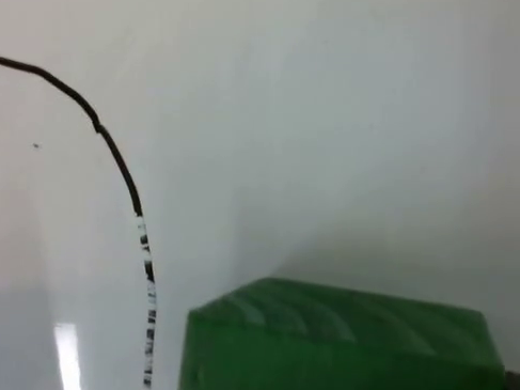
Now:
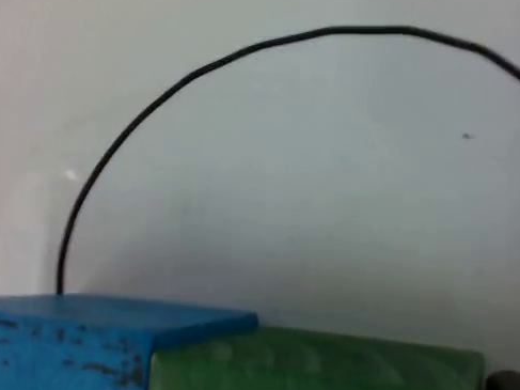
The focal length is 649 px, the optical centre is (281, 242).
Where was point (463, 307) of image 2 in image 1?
[48, 286]
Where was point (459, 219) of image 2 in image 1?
[38, 215]
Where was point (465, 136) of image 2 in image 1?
[34, 145]
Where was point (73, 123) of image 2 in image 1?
out of view
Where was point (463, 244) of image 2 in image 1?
[43, 235]
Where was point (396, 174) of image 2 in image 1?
out of view
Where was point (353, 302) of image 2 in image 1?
out of view
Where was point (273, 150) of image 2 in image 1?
out of view
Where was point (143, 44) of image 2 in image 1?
out of view
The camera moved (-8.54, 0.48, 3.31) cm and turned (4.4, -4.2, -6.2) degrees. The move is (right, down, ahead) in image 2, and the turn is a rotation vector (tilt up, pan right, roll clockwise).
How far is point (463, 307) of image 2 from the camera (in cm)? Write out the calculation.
Same point in image 1: (48, 286)
Lens distortion: small
Corrected for the turn = (48, 286) rotated by (-4.4, 4.2, 6.2) degrees = (93, 312)
Shift in x = 93 − 463 = -370 px
Pixels from centre = 93 − 281 = -188 px
Depth = (focal length × move right − pixels from centre × move ahead) / shift = (649 × (-8.54) − (-188) × 3.31) / (-370) = (-5542.46 − (-622.28)) / (-370) = -4920.18 / (-370) = 13.3 cm
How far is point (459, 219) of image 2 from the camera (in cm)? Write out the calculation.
Same point in image 1: (38, 215)
Lens distortion: small
Corrected for the turn = (38, 215) rotated by (-4.4, 4.2, 6.2) degrees = (93, 242)
Shift in x = 93 − 459 = -366 px
Pixels from centre = 93 − 281 = -188 px
Depth = (focal length × move right − pixels from centre × move ahead) / shift = (649 × (-8.54) − (-188) × 3.31) / (-366) = (-5542.46 − (-622.28)) / (-366) = -4920.18 / (-366) = 13.4 cm
